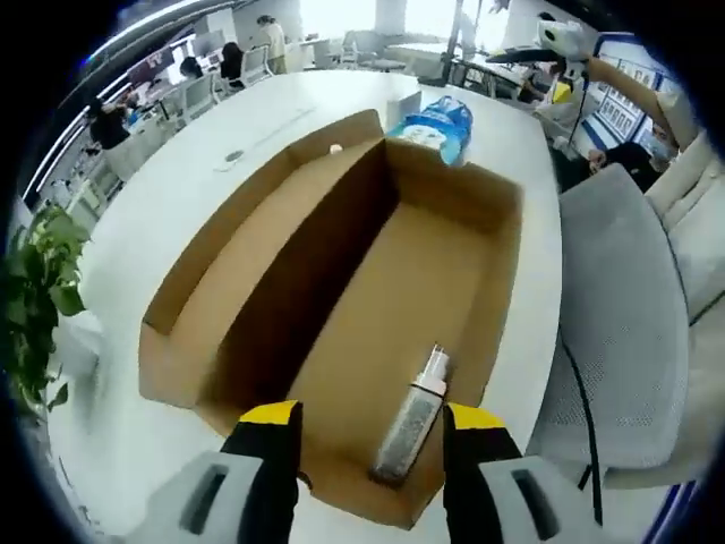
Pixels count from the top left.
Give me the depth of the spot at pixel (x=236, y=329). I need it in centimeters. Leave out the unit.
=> 13.5
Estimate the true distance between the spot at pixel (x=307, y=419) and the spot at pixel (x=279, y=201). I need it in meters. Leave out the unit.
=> 0.224
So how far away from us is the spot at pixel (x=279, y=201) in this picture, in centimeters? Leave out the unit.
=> 23.4
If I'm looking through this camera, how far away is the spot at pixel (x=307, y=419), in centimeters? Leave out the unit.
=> 18.7
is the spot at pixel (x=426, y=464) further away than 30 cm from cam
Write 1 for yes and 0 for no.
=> 0
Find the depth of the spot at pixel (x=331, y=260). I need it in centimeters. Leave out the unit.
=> 22.0
